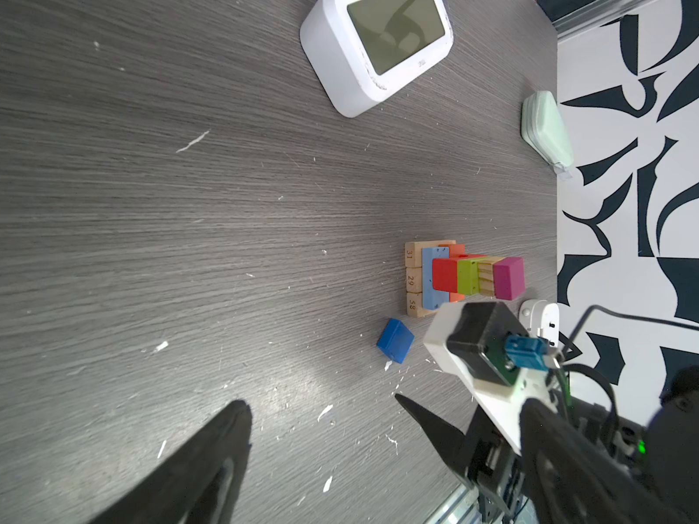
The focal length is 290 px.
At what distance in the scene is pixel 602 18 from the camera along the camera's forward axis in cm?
53.7

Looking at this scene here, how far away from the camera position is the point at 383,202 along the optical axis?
11.29 inches

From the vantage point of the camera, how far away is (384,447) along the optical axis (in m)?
0.300

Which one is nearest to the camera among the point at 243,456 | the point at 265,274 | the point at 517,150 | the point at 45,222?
the point at 243,456

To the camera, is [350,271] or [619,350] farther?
[619,350]

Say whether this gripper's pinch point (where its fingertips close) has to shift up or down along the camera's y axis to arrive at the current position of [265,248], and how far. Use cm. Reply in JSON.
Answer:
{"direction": "up", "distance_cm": 5.7}

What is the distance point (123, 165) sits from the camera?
17.2 cm

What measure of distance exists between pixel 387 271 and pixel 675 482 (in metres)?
0.223

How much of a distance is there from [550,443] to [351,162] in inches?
9.16

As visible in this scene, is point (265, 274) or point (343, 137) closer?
point (265, 274)

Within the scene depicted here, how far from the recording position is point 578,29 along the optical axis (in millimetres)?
568

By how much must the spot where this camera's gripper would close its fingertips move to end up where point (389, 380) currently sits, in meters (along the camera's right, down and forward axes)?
(0.033, 0.064, 0.204)

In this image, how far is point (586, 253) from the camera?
0.599 m

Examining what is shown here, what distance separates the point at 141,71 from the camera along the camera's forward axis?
174 millimetres

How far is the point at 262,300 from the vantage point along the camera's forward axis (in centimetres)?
22.0

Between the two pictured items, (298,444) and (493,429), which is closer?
(493,429)

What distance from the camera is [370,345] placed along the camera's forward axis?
0.282 metres

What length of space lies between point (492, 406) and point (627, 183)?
25.85 inches

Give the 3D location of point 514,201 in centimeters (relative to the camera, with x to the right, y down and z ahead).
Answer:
(28.2, -9.7, 46.7)

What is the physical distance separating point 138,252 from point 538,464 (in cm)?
20.7

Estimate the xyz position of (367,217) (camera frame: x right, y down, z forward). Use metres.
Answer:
(0.019, -0.040, 0.275)

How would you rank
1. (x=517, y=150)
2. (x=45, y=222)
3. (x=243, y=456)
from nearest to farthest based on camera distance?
1. (x=243, y=456)
2. (x=45, y=222)
3. (x=517, y=150)

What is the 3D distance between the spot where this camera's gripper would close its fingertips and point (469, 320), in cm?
8.2

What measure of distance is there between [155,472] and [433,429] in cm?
17.0

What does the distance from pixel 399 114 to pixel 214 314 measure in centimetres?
24.3

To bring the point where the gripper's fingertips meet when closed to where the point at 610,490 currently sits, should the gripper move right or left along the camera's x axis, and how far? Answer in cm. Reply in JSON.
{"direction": "right", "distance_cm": 4.5}

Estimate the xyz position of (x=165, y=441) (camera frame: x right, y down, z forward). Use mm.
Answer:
(-107, 98, 190)
